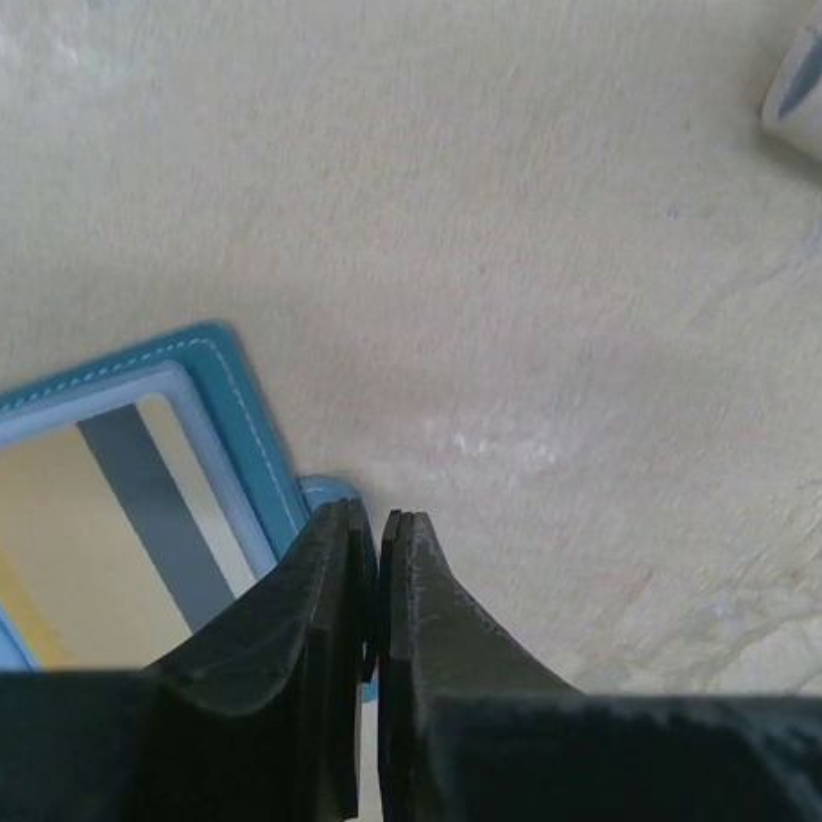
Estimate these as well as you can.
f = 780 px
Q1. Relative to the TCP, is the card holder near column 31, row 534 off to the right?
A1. no

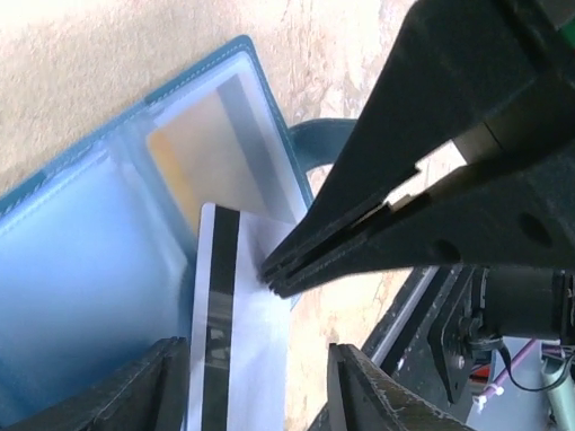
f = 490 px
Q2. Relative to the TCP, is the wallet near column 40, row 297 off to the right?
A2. no

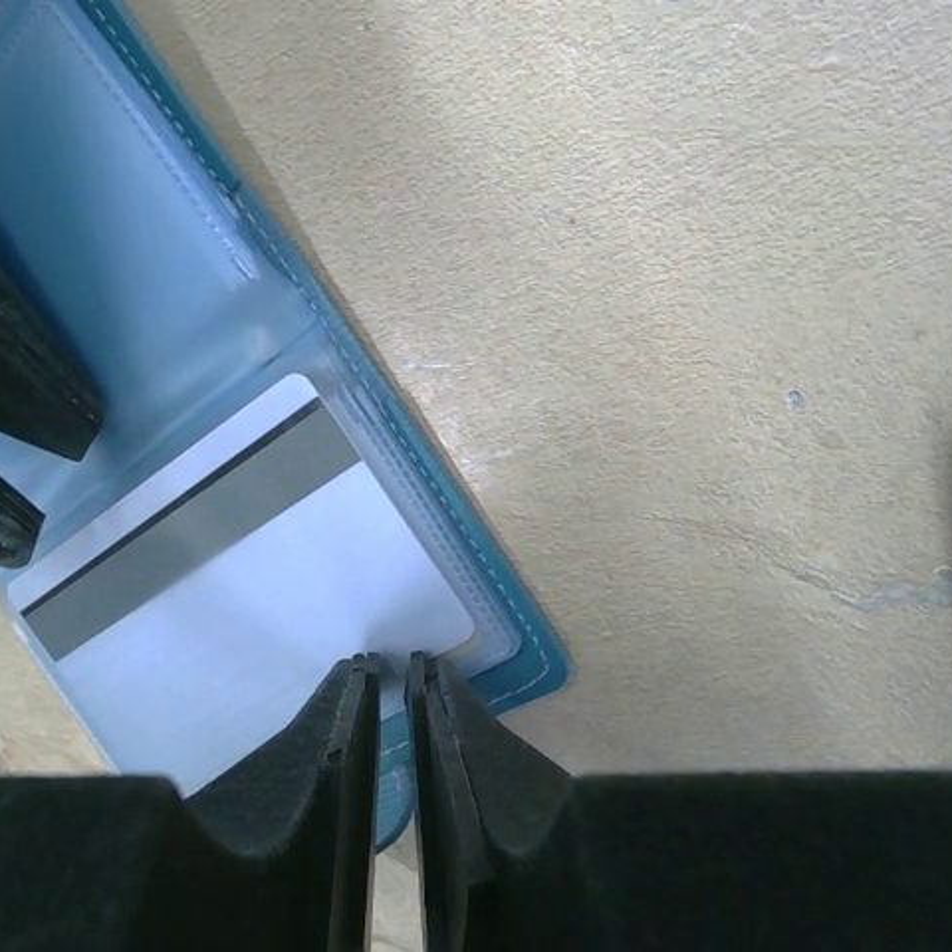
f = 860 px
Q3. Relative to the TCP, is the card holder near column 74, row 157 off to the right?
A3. no

